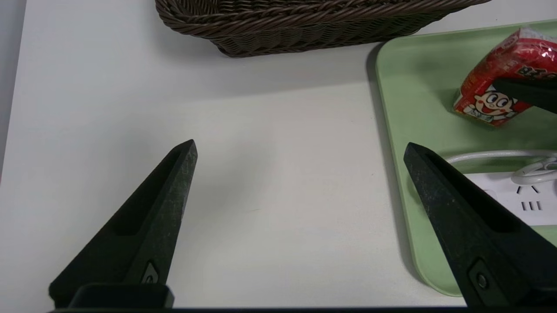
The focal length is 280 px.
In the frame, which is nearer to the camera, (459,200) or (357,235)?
(459,200)

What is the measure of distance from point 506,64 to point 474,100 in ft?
0.147

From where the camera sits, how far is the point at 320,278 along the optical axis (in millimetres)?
268

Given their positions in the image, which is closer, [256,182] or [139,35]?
[256,182]

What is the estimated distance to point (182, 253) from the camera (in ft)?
0.920

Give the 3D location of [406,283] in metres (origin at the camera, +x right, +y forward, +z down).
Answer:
(0.121, 0.263, 0.118)

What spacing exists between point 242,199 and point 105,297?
23.4cm

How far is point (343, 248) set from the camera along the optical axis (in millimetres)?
273

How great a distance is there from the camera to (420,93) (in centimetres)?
30.6

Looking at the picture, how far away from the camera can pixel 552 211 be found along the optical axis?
23.9 centimetres

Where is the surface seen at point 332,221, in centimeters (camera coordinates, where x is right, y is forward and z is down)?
(5.4, 28.0, 6.4)

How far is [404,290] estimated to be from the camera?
26.1 cm

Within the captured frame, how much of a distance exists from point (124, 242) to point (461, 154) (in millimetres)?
301

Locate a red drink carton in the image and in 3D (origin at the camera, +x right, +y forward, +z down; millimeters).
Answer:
(494, 94), at (197, 252, -57)

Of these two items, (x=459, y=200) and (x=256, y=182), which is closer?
(x=459, y=200)

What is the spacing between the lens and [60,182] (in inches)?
12.03

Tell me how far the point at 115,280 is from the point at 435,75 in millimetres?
347

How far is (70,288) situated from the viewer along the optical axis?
6.0cm
